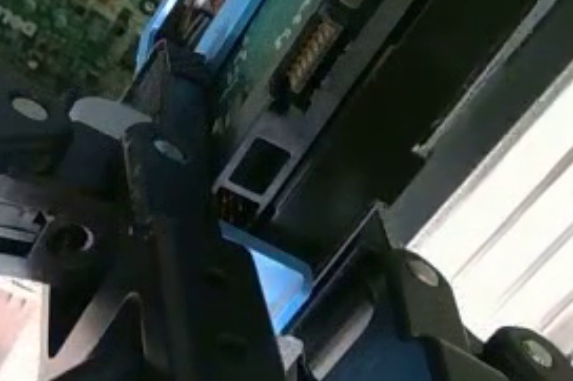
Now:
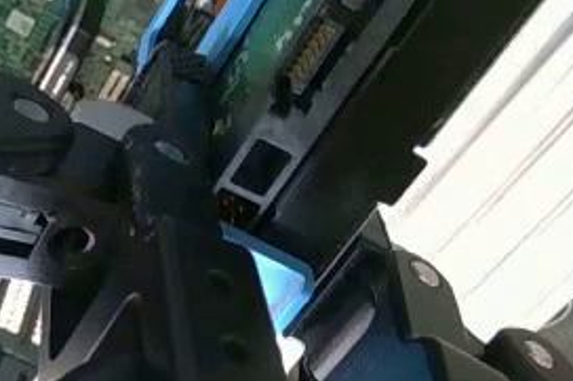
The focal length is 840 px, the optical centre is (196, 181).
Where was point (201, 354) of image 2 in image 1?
on the gripper
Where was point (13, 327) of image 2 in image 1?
hidden
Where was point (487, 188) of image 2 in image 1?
out of view
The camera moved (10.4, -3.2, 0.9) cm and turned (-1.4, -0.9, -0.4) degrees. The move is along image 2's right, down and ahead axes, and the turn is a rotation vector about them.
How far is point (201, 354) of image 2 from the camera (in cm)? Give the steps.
Match in image 1: it moves with the camera, so can't triangulate
Depth ≈ 7.9 cm
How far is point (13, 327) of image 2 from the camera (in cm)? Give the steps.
Match in image 1: hidden, so can't triangulate
Depth ≈ 43.3 cm
